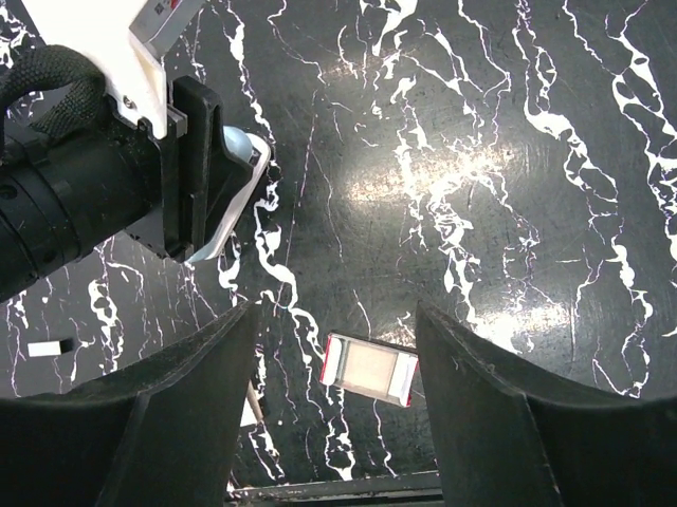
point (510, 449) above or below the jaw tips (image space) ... Below
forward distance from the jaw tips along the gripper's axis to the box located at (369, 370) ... 5.8 centimeters
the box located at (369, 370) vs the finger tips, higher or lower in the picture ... Lower
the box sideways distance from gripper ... Right by 2.5 centimeters
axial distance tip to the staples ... 9.9 centimeters
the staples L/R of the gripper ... Left
